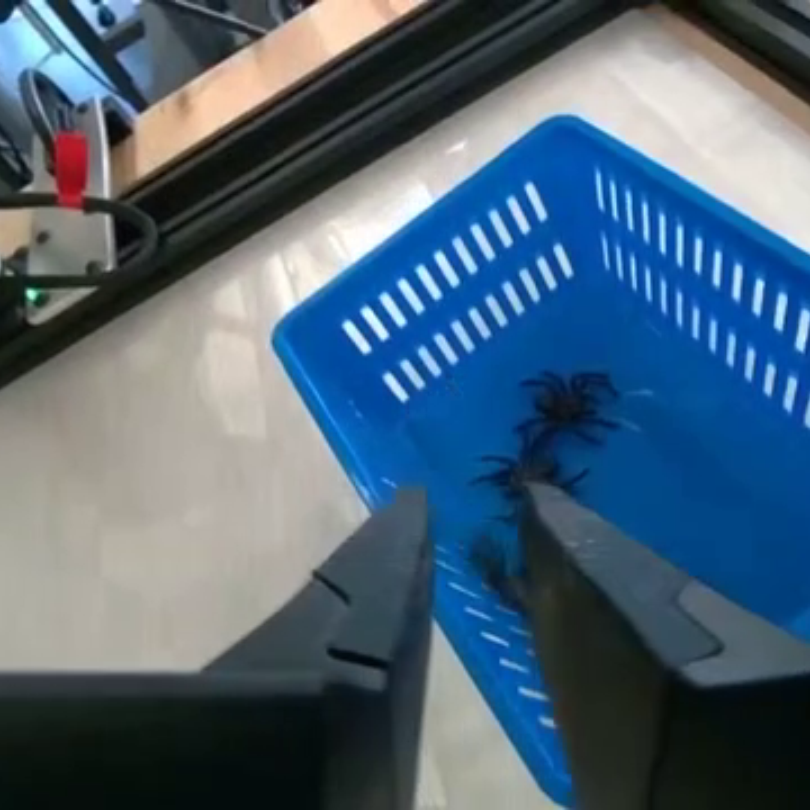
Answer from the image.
Tell me the horizontal and vertical moves to align the end effector with the blue slotted plastic basket at pixel (766, 338). Measure in inches. Format: JSON Count right and up as positive.
Answer: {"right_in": 3.0, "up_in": 0.2}
Project the fingertip-to-blue slotted plastic basket at pixel (766, 338) vector onto the approach axis: how long is it, in inches? Format: JSON
Answer: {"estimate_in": 3.4}
